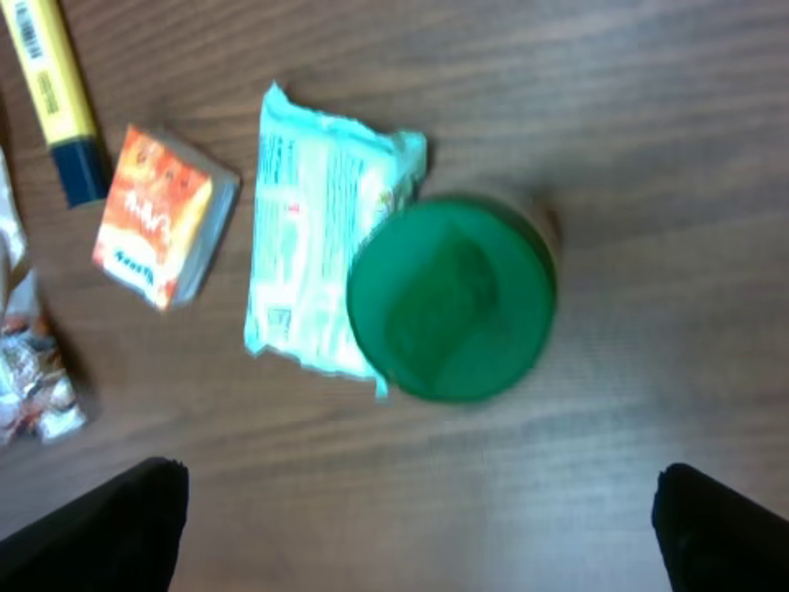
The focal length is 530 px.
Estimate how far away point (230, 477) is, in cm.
32.0
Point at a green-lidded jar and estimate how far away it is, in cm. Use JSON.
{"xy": [451, 282], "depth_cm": 16.2}
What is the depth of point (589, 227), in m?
0.226
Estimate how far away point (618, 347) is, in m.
0.236
